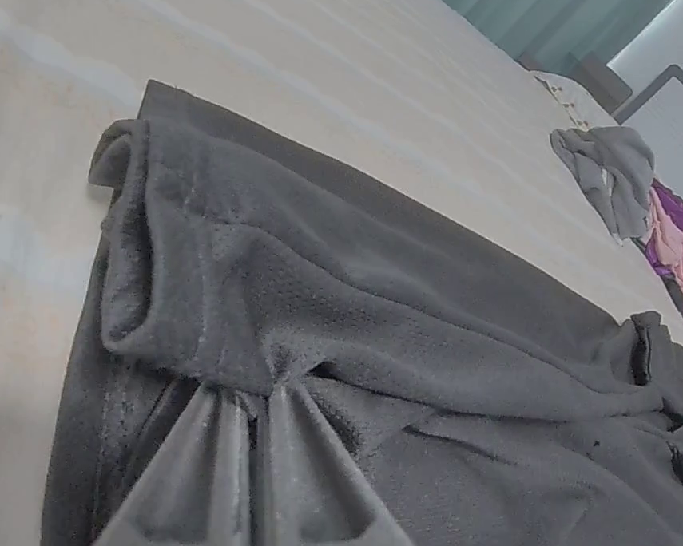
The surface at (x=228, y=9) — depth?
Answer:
around 0.207 metres
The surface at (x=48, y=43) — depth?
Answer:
around 0.111 metres
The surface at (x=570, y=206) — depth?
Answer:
around 0.486 metres
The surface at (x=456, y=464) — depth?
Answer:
around 0.138 metres
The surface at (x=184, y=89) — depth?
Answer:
around 0.150 metres
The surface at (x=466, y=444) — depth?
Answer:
around 0.143 metres
